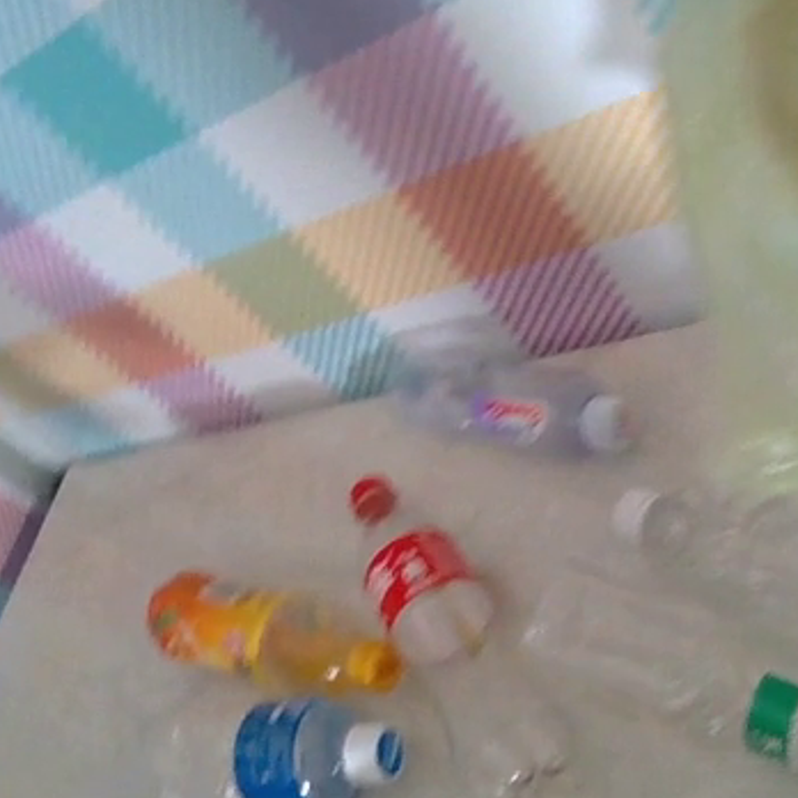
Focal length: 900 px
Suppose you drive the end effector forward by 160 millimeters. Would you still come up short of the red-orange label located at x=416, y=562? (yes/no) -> Yes
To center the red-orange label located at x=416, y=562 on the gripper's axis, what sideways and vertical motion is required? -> Right: 1 millimeter, down: 232 millimeters
